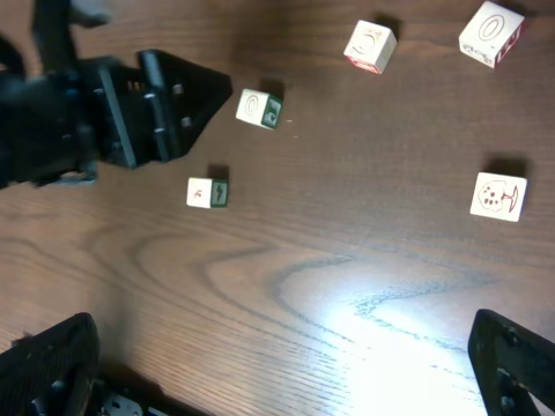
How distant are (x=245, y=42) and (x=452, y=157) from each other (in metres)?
0.24

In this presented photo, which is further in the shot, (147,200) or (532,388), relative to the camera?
(147,200)

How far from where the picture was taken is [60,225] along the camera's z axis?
0.56m

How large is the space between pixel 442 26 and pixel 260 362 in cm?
35.6

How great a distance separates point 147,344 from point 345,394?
25.7 cm

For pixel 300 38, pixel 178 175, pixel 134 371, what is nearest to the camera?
pixel 300 38

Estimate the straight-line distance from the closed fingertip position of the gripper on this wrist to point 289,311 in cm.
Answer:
28.8

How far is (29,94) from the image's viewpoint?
20.1cm

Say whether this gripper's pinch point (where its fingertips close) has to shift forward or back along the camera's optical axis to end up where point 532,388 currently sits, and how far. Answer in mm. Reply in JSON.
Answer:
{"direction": "back", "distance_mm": 22}

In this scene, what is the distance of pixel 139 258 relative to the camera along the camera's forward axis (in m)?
0.48

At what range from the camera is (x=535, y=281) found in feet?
0.91

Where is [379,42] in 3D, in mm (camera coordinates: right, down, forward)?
(83, -135, 303)

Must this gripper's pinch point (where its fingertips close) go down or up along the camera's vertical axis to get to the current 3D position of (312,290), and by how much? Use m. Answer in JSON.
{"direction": "down", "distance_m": 0.045}

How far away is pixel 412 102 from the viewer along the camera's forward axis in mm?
319

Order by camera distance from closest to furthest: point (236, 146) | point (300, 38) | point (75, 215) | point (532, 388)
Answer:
point (532, 388)
point (300, 38)
point (236, 146)
point (75, 215)

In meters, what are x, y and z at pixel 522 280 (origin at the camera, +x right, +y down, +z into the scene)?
(0.184, 0.054, 0.280)

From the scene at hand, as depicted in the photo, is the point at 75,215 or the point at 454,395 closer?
the point at 454,395

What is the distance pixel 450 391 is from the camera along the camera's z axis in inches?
11.95

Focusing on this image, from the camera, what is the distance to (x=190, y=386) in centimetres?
43.5

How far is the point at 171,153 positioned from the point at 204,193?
6.12 inches

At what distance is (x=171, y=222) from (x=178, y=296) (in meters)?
0.09

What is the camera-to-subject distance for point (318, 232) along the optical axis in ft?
1.18

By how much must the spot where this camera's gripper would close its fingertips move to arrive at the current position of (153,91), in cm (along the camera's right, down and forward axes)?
(-7.2, -10.2, 12.2)

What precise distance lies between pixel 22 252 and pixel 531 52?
71.4 centimetres

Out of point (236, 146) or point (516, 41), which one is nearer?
point (516, 41)

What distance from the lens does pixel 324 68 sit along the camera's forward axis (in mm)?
358

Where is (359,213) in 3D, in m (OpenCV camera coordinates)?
(0.074, 0.005, 0.341)
